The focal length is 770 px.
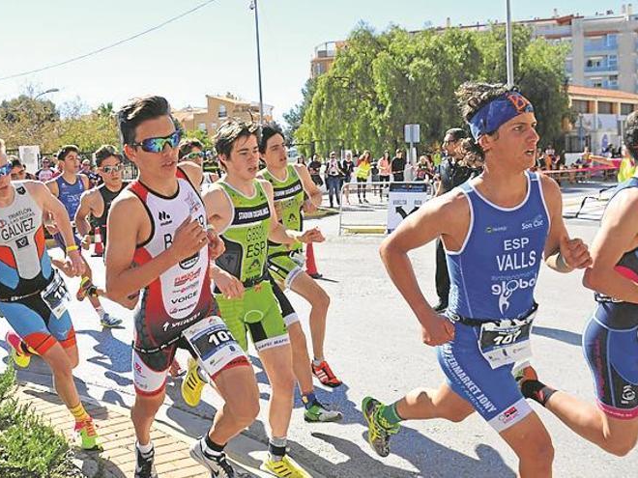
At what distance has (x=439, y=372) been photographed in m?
6.65

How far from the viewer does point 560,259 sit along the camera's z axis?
3.81m

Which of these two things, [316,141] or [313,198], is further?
[316,141]

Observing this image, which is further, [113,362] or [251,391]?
[113,362]

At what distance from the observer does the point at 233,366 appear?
12.8 ft

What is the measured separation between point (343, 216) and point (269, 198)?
1658cm

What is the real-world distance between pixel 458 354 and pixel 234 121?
258 cm

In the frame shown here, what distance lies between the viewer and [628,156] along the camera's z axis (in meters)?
4.27

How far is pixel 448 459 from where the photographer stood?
190 inches

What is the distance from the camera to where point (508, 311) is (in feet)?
11.9

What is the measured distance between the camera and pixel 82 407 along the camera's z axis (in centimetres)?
495

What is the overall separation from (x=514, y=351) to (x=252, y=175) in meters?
2.21

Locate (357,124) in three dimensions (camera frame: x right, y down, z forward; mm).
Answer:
(2186, -6612, 44240)

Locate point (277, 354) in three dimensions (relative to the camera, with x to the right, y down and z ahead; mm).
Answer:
(-253, 714, 4716)

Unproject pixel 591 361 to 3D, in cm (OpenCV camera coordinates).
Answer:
(137, 62, 391)

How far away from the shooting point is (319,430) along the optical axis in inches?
213

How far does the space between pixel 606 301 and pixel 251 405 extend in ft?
6.03

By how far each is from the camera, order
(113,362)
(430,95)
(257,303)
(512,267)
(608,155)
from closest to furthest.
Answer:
1. (512,267)
2. (257,303)
3. (113,362)
4. (430,95)
5. (608,155)

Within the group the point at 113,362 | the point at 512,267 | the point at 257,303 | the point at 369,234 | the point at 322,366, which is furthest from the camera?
the point at 369,234

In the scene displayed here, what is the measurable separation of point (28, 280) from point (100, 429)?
1.17 m

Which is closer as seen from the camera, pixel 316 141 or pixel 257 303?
pixel 257 303

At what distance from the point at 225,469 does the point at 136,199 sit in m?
1.52

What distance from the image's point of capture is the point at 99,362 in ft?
24.5
